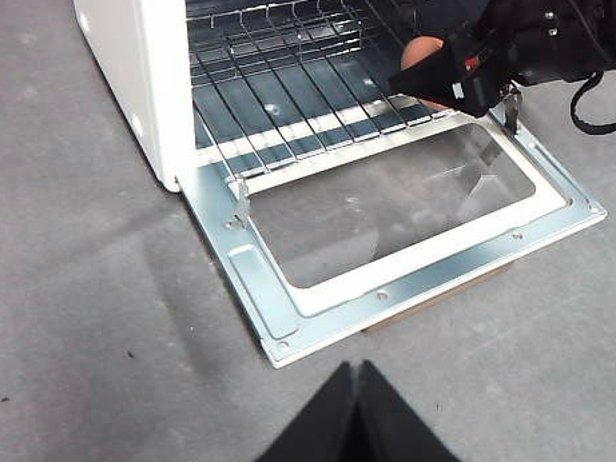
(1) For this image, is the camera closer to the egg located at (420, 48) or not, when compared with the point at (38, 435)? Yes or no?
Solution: No
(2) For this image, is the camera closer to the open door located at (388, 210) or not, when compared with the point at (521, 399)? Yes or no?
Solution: No
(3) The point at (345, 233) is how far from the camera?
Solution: 47.8 cm
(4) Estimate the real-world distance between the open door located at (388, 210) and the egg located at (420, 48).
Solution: 12.9 cm
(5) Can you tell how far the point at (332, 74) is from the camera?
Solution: 54.1 cm
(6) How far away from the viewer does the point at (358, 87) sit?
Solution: 53.5 cm
